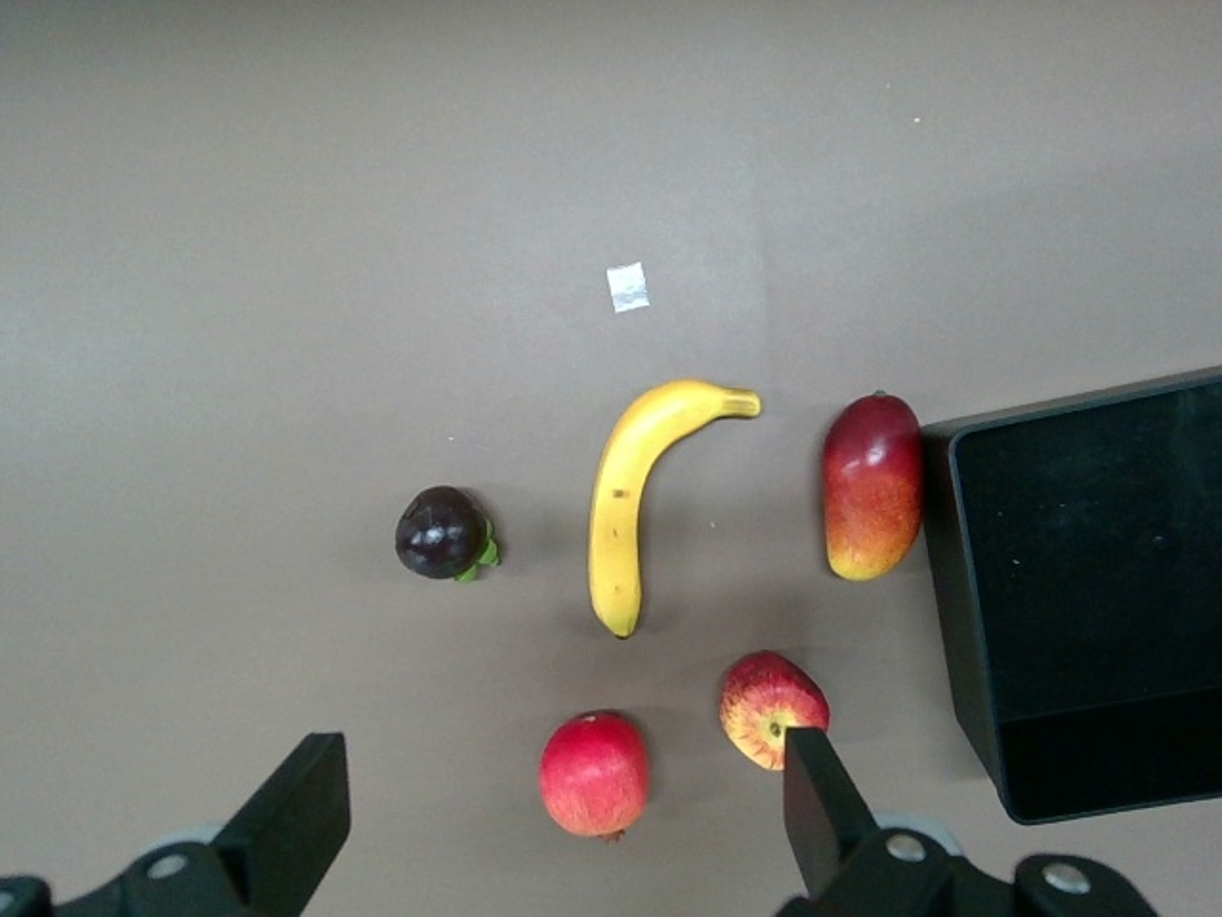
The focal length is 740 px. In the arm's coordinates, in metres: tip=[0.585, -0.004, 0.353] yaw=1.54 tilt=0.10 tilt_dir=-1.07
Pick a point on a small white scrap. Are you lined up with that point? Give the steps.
Small white scrap: at (627, 289)
Spot straight below the gripper: (644, 490)
Gap right in the picture ≈ -0.011 m
Gap up in the picture ≈ 0.135 m
Picture right, in the arm's axes = (cos(yaw), sin(yaw)) = (cos(1.54), sin(1.54)) = (0.031, 1.000)
Picture up, in the arm's axes = (-sin(yaw), cos(yaw)) = (-1.000, 0.031)
Move = gap right × picture right + gap up × picture up = -0.011 × (0.031, 1.000) + 0.135 × (-1.000, 0.031) = (-0.135, -0.007) m
Target = tip + move = (0.585, -0.004) + (-0.135, -0.007) = (0.450, -0.011) m
Distance to move = √((-0.135)² + (-0.007)²) = 0.135 m
Lined up (within 0.02 m)? 0.135 ≥ 0.02, so no
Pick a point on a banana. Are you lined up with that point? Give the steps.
Banana: at (631, 495)
Spot straight below the gripper: (644, 490)
Gap right in the picture ≈ -0.009 m
Gap up in the picture ≈ -0.002 m
Picture right, in the arm's axes = (cos(yaw), sin(yaw)) = (cos(1.54), sin(1.54)) = (0.031, 1.000)
Picture up, in the arm's axes = (-sin(yaw), cos(yaw)) = (-1.000, 0.031)
Move = gap right × picture right + gap up × picture up = -0.009 × (0.031, 1.000) + (-0.002) × (-1.000, 0.031) = (0.002, -0.009) m
Target = tip + move = (0.585, -0.004) + (0.002, -0.009) = (0.587, -0.013) m
Distance to move = √(0.002² + (-0.009)²) = 0.009 m
Lined up (within 0.02 m)? 0.009 < 0.02, so yes
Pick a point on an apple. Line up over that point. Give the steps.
Apple: at (768, 707)
Spot straight below the gripper: (644, 490)
Gap right in the picture ≈ 0.079 m
Gap up in the picture ≈ -0.135 m
Picture right, in the arm's axes = (cos(yaw), sin(yaw)) = (cos(1.54), sin(1.54)) = (0.031, 1.000)
Picture up, in the arm's axes = (-sin(yaw), cos(yaw)) = (-1.000, 0.031)
Move = gap right × picture right + gap up × picture up = 0.079 × (0.031, 1.000) + (-0.135) × (-1.000, 0.031) = (0.137, 0.075) m
Target = tip + move = (0.585, -0.004) + (0.137, 0.075) = (0.722, 0.071) m
Distance to move = √(0.137² + 0.075²) = 0.156 m
Already lined up (within 0.02 m)? 0.156 ≥ 0.02, so no
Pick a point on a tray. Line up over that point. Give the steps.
Tray: at (965, 572)
Spot straight below the gripper: (644, 490)
Gap right in the picture ≈ 0.185 m
Gap up in the picture ≈ -0.036 m
Picture right, in the arm's axes = (cos(yaw), sin(yaw)) = (cos(1.54), sin(1.54)) = (0.031, 1.000)
Picture up, in the arm's axes = (-sin(yaw), cos(yaw)) = (-1.000, 0.031)
Move = gap right × picture right + gap up × picture up = 0.185 × (0.031, 1.000) + (-0.036) × (-1.000, 0.031) = (0.042, 0.184) m
Target = tip + move = (0.585, -0.004) + (0.042, 0.184) = (0.627, 0.180) m
Distance to move = √(0.042² + 0.184²) = 0.189 m
Already lined up (within 0.02 m)? 0.189 ≥ 0.02, so no
